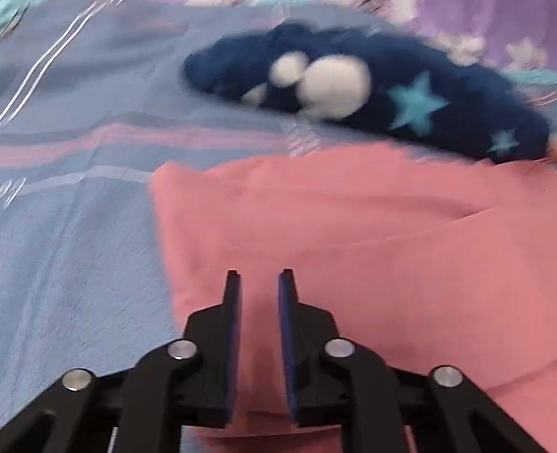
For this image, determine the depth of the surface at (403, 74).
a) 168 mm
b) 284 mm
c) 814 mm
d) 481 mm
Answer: b
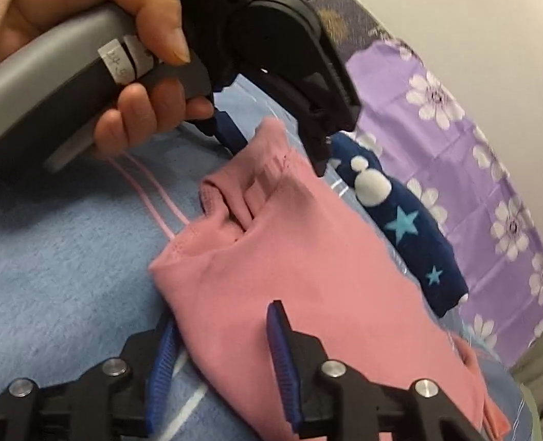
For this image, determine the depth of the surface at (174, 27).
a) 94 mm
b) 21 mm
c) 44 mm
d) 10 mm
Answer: a
